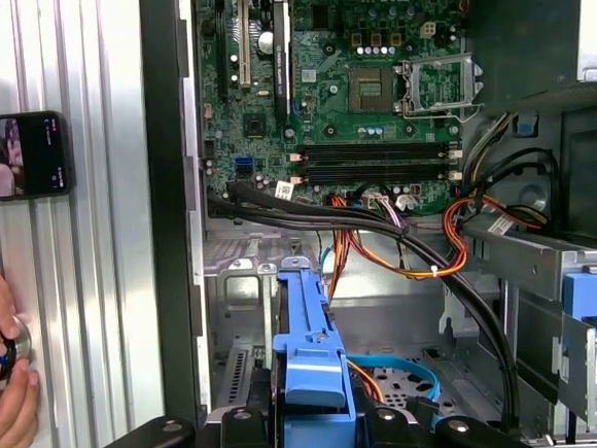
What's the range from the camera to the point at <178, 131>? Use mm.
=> Somewhere near 226 millimetres.
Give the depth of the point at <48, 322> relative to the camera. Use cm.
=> It's 41.0 centimetres away.
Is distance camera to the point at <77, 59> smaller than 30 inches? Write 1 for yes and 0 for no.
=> 1
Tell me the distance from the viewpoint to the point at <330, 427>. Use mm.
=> The camera is 115 millimetres from the point at <330, 427>.
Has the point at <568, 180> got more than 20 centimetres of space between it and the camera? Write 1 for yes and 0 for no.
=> 1
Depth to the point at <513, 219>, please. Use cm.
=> Maybe 36.1 centimetres.
